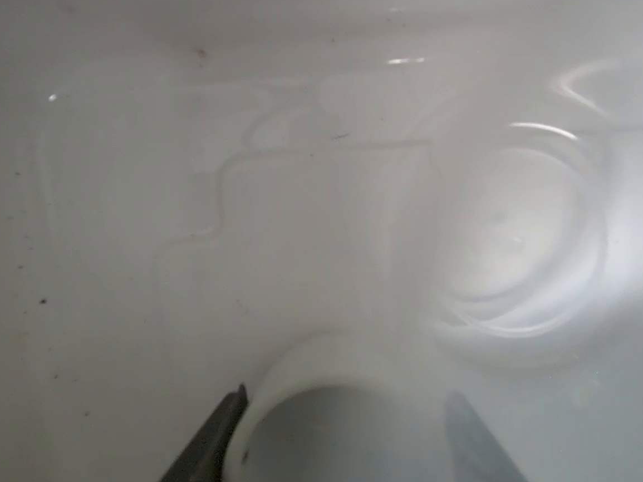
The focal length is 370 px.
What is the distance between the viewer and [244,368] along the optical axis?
11.8cm

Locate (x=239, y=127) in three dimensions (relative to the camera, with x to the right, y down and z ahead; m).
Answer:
(-0.022, -0.029, 0.101)

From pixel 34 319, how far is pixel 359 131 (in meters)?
0.10

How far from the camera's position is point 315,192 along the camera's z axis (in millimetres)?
105

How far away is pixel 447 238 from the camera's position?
10.7cm

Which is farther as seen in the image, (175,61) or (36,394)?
(36,394)

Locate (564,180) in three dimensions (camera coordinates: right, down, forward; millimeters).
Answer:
(69, -16, 100)

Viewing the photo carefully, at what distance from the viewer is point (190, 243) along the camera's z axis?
0.359 feet

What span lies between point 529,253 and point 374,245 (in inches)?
1.80

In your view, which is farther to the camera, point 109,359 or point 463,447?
point 109,359

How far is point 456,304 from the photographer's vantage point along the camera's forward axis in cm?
11.2

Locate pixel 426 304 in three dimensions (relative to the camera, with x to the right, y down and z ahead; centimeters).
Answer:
(3.1, 1.7, 11.2)

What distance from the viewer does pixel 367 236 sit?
10.8 cm

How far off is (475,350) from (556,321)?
1.01 inches

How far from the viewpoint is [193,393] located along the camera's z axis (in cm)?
11.9

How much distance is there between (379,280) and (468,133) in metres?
0.05

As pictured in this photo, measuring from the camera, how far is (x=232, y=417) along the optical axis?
3.42 inches

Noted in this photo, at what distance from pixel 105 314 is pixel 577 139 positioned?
141 mm

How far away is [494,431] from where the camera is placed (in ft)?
0.40

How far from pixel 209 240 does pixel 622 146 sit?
118mm
